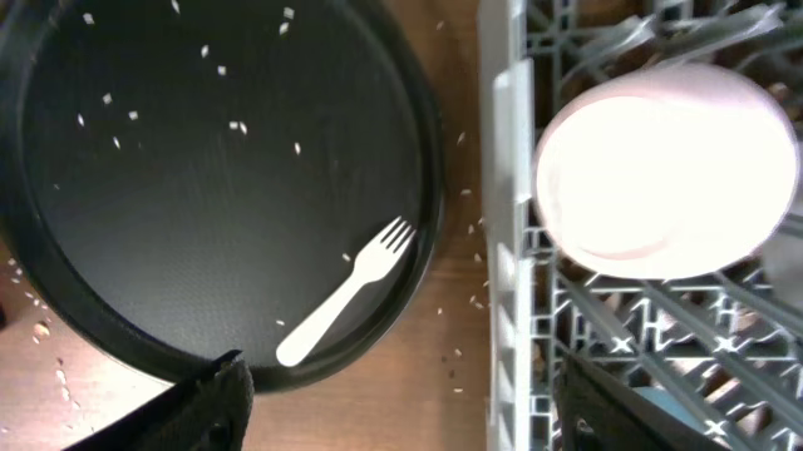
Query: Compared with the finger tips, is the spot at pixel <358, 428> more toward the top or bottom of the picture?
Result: bottom
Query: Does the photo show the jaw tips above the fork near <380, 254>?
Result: no
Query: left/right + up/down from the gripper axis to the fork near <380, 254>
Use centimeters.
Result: left by 1.4 centimeters, then down by 7.9 centimeters
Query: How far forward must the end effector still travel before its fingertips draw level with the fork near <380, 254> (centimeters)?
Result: 20.2 centimeters
